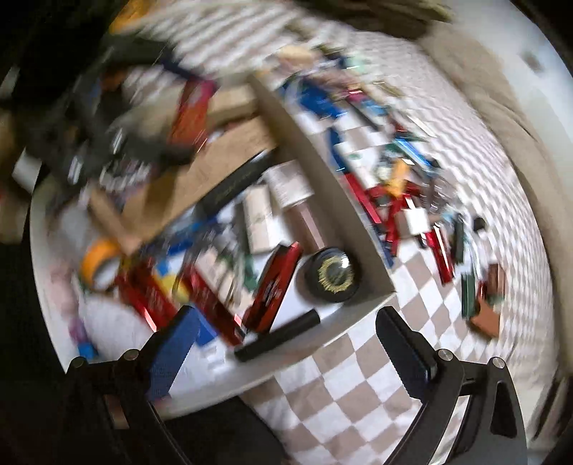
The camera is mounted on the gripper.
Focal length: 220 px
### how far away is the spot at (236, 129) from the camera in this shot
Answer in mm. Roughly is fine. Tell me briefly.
It's roughly 196 millimeters from the lens.

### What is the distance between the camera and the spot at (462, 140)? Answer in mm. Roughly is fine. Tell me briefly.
It's 400 millimeters away.

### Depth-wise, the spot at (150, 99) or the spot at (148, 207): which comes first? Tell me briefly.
Going with the spot at (148, 207).

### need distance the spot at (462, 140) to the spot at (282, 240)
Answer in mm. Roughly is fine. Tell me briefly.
roughly 581 millimeters

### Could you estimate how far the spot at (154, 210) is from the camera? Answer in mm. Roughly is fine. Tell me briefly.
It's about 160 millimeters away.

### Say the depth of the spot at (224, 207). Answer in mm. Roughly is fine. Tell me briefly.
The spot at (224, 207) sits about 189 millimeters away.

